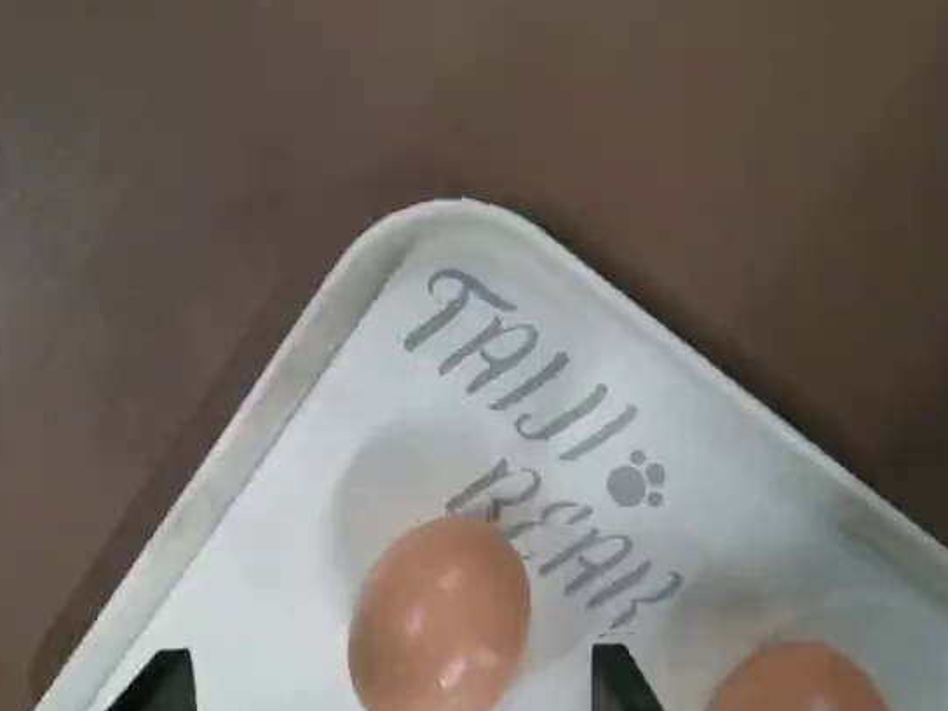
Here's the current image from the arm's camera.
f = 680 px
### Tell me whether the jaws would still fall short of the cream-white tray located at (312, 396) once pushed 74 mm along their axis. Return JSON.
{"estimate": false}

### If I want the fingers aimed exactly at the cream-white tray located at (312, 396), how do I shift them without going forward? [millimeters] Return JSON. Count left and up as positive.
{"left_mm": 24, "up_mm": 56}

